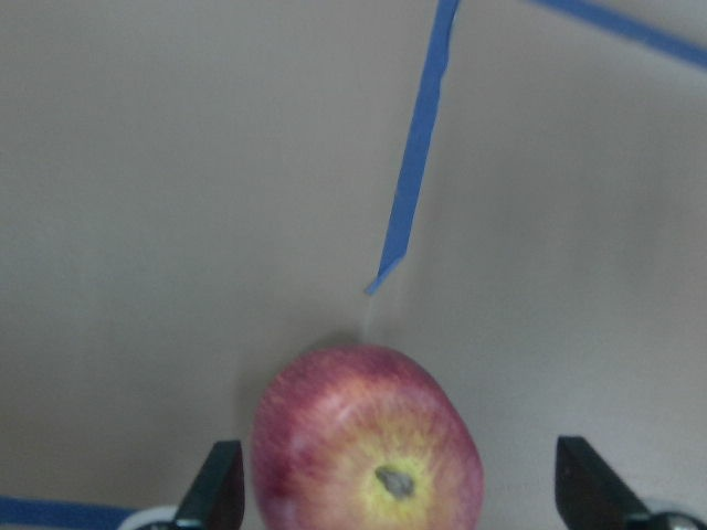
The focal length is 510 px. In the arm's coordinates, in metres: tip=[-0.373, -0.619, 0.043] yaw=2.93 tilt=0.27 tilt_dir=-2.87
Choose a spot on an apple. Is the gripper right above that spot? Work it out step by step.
Apple: at (365, 442)
Going straight down, the gripper lands at: (396, 450)
Gap right in the image ≈ -0.013 m
Gap up in the image ≈ 0.007 m
Image right, in the arm's axes = (cos(yaw), sin(yaw)) = (cos(2.93), sin(2.93)) = (-0.978, 0.210)
Image up, in the arm's axes = (-sin(yaw), cos(yaw)) = (-0.210, -0.978)
Move = gap right × image right + gap up × image up = -0.013 × (-0.978, 0.210) + 0.007 × (-0.210, -0.978) = (0.011, -0.010) m
New position = tip + move = (-0.373, -0.619) + (0.011, -0.010) = (-0.362, -0.629) m
Length of the move = √(0.011² + (-0.010)²) = 0.015 m
Lined up (within 0.02 m)? 0.015 < 0.02, so yes
